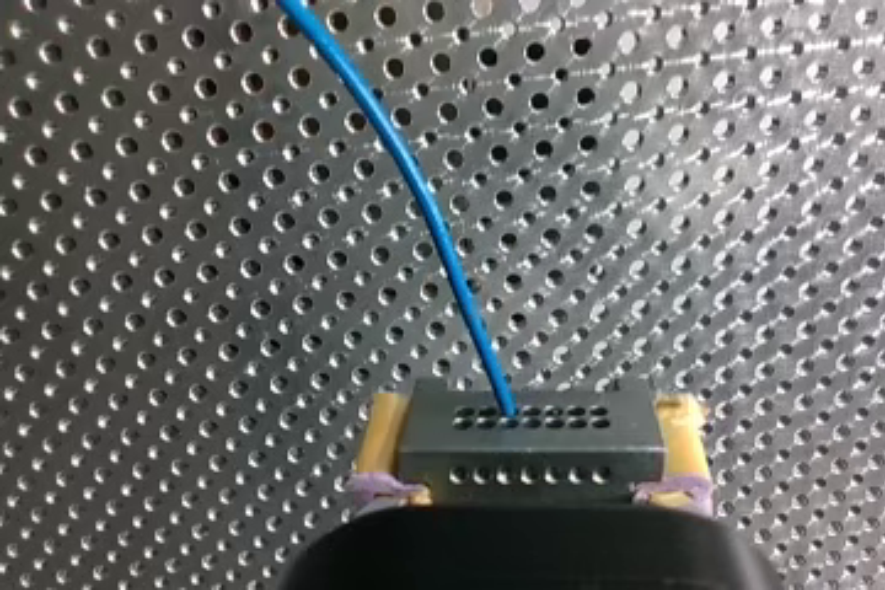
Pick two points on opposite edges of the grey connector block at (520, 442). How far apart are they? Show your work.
Actual span ≈ 4.1 cm
Edges: (397, 442), (662, 442)
Span in pixels = 662 - 397 = 265 px
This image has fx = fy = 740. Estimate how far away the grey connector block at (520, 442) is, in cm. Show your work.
Depth = focal length · actual span / span in pixels = 740 · 4.1 / 265 = 11.4 cm
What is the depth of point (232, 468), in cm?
38.1
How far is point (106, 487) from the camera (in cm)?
38.3
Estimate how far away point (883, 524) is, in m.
0.406
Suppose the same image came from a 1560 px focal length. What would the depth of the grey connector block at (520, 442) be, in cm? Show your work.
Depth = focal length · actual span / span in pixels = 1560 · 4.1 / 265 = 24.1 cm
